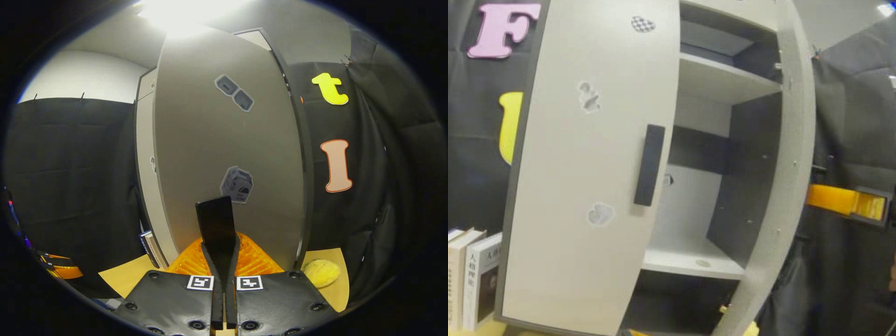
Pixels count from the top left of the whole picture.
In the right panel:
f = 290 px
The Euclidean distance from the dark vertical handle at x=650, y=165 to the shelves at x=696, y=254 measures 34.7 centimeters.
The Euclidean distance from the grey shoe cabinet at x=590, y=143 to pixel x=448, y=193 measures 73.7 centimeters.
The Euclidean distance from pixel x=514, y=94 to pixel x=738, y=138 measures 78.2 centimeters.
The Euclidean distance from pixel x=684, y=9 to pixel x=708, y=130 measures 41.5 centimeters.
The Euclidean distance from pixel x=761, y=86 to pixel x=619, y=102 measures 35.1 centimeters.
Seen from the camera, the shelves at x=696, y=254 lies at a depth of 70.0 centimeters.
